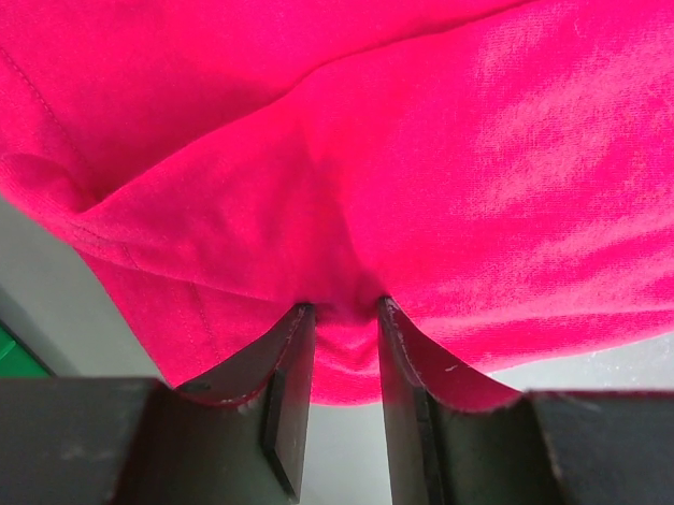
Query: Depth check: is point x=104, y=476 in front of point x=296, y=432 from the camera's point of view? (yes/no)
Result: yes
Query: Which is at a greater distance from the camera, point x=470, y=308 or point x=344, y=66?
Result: point x=470, y=308
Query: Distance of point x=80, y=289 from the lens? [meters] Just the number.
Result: 0.152
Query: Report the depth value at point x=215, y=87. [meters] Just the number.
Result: 0.112
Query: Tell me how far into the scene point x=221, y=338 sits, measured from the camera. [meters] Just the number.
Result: 0.154
